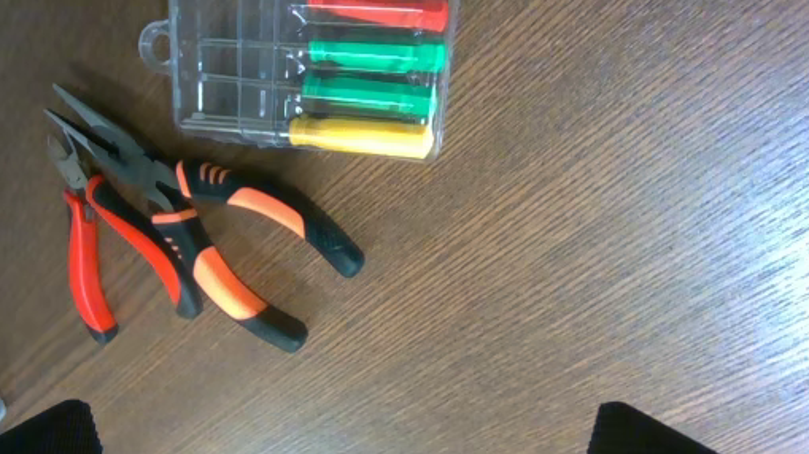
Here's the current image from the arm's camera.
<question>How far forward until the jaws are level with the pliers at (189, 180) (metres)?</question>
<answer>roughly 0.14 metres</answer>
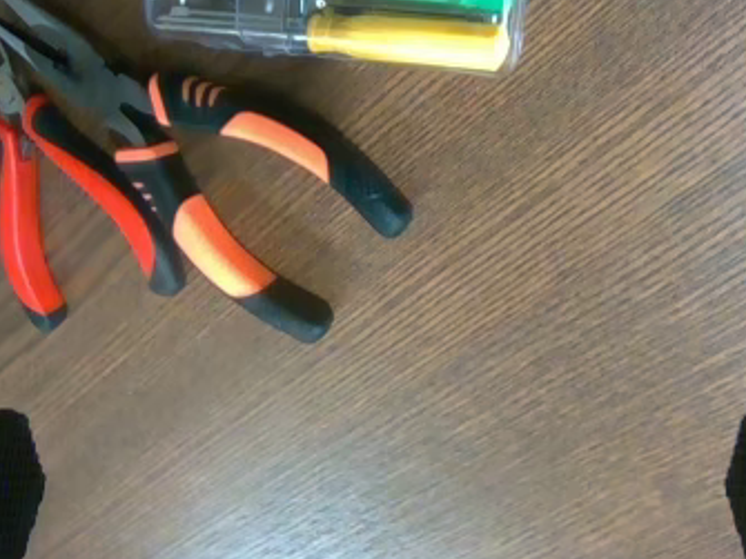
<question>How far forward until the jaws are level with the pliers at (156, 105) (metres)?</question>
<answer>roughly 0.15 metres</answer>
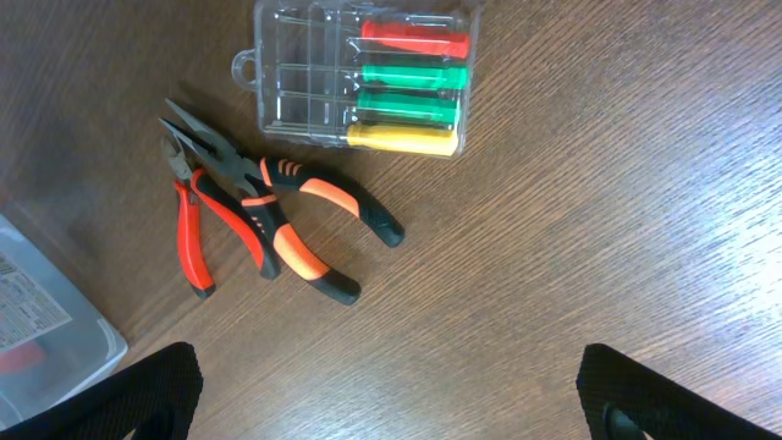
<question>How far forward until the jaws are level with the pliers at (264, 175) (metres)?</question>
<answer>roughly 0.15 metres</answer>
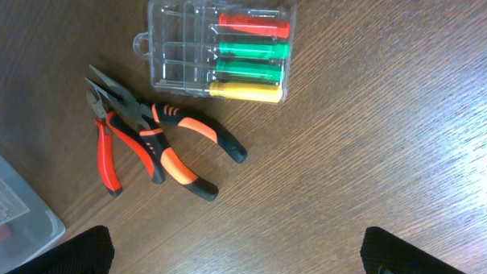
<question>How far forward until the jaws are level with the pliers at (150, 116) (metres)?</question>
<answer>roughly 0.15 metres</answer>
